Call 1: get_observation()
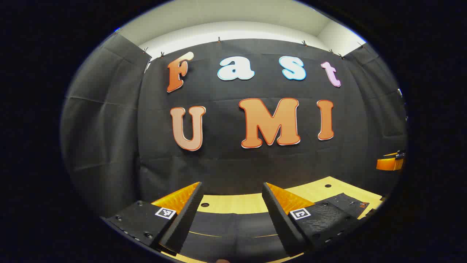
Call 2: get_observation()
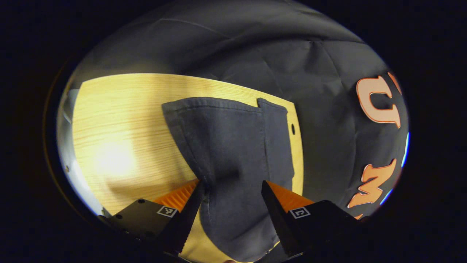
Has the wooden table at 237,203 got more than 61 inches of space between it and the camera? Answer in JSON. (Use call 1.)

{"value": false}

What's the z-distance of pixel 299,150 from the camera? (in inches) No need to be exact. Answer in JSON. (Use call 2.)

{"value_in": 22}

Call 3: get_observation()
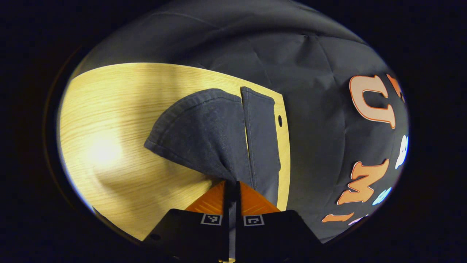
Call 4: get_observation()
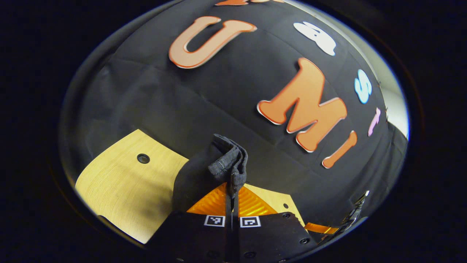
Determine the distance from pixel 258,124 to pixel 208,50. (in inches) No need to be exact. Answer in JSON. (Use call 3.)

{"value_in": 25}

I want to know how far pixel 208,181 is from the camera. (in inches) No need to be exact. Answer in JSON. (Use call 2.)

{"value_in": 6}

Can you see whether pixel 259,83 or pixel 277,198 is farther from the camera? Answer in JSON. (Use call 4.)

{"value": "pixel 277,198"}

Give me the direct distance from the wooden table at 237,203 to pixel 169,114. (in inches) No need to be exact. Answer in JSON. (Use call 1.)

{"value_in": 35}

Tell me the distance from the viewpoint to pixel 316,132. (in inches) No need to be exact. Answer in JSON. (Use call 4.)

{"value_in": 17}

